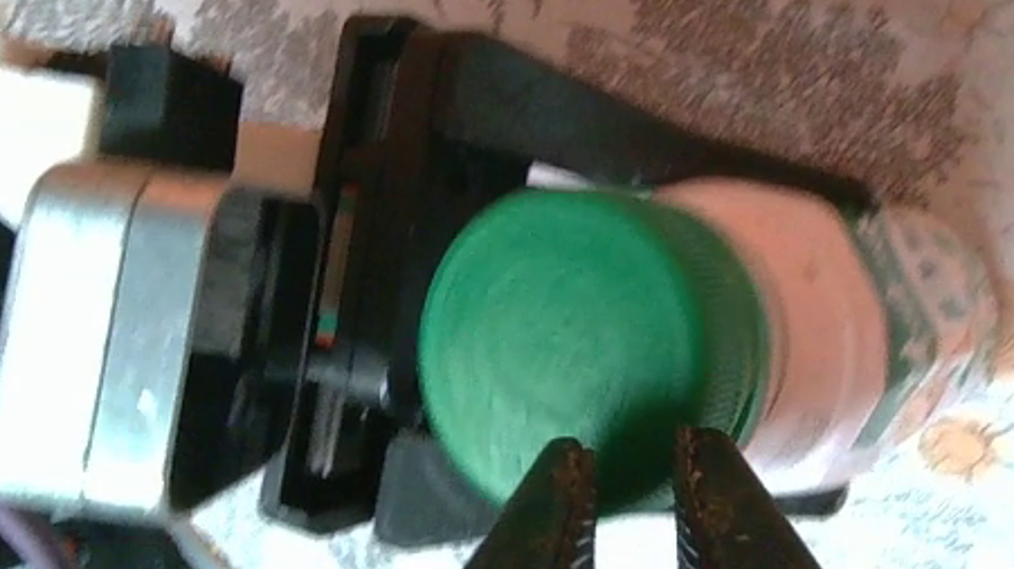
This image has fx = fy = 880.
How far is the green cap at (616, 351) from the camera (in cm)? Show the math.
Actual size ≈ 4.2 cm
Opposite edges: (420, 335), (767, 365)
Size in the image = √((767 - 420)² + (365 - 335)²) = 348 px
Depth = focal length × actual size / size in the image = 880 × 4.2 / 348 = 10.6 cm
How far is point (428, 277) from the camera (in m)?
0.161
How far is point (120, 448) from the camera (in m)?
0.098
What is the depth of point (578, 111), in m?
0.152
